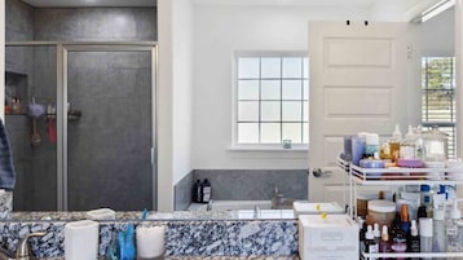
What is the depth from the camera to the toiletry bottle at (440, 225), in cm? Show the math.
Opposite edges: (439, 193), (439, 251)
Real size parallel to the image plane ≈ 16.7 cm
Size in pixels = 251 − 193 = 58 px
Focal length ≈ 450 px
Depth = focal length × real size ÷ size in pixels = 450 × 16.7 ÷ 58 = 129.6 cm
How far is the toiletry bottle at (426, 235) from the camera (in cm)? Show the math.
Opposite edges: (425, 217), (427, 252)
Real size parallel to the image plane ≈ 9.9 cm
Size in pixels = √((427 − 425)² + (252 − 217)²) = 35 px
Depth = focal length × real size ÷ size in pixels = 450 × 9.9 ÷ 35 = 127.3 cm
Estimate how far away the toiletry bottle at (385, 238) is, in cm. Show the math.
Opposite edges: (385, 225), (385, 252)
Real size parallel to the image plane ≈ 7.6 cm
Size in pixels = 252 − 225 = 27 px
Depth = focal length × real size ÷ size in pixels = 450 × 7.6 ÷ 27 = 126.7 cm
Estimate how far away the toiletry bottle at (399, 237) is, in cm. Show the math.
Opposite edges: (399, 217), (399, 252)
Real size parallel to the image plane ≈ 9.7 cm
Size in pixels = 252 − 217 = 35 px
Depth = focal length × real size ÷ size in pixels = 450 × 9.7 ÷ 35 = 124.7 cm
